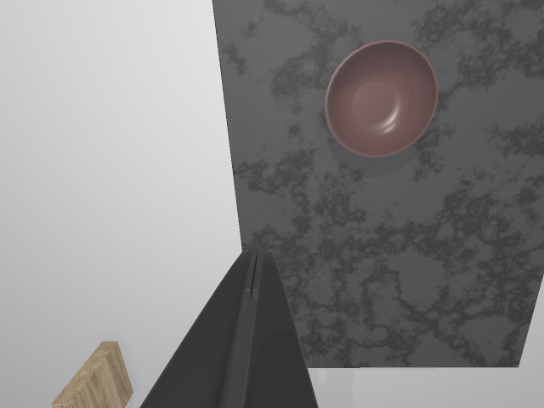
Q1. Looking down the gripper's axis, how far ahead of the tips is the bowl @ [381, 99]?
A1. 0.317 m

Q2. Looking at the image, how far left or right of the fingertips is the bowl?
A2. Right by 0.157 m

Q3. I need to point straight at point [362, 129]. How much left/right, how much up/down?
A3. Right by 0.135 m; up by 0.033 m

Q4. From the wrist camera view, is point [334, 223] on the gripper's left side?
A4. No

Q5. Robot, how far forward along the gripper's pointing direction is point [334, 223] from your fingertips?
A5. 0.317 m

